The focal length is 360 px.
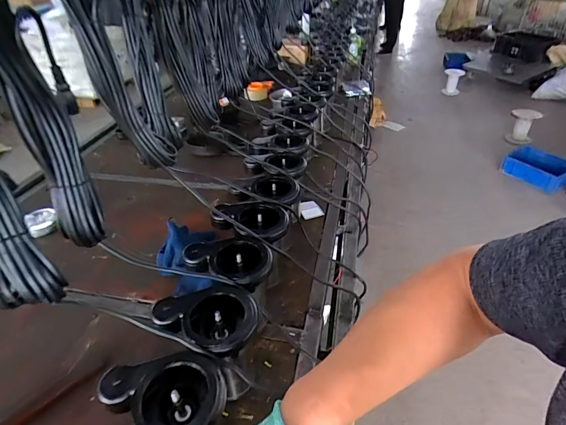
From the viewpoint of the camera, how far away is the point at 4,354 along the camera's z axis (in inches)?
28.19

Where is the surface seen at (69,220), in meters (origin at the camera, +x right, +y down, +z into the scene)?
(-0.296, 0.011, 0.500)

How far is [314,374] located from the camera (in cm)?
34.3

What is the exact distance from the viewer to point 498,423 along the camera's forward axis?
126.9 centimetres

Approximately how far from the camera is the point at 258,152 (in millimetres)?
1008

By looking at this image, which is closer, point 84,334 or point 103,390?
point 103,390

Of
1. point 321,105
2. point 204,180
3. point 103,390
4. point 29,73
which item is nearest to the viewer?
point 29,73

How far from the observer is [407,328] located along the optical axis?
0.35 meters

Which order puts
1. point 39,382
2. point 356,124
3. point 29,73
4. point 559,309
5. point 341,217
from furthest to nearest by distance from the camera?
point 356,124 > point 341,217 > point 39,382 > point 29,73 > point 559,309

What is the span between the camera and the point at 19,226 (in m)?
0.39

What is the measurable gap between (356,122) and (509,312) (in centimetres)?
130.7

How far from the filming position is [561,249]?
0.28 m

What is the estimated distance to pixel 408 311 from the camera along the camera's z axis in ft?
1.17

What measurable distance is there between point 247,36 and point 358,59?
1.24 meters

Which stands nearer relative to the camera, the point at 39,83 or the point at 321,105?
the point at 39,83

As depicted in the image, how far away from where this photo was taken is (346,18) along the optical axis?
7.169 ft

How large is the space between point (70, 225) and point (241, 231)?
30.6cm

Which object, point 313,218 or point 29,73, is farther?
point 313,218

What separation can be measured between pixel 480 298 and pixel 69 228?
0.52 meters

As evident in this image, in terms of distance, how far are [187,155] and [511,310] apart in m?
1.19

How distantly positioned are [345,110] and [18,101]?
1339mm

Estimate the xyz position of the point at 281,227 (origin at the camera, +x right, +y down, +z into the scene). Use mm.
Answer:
(-3, 31, 739)

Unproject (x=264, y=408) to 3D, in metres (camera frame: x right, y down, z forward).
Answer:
(-0.032, 0.340, 0.628)
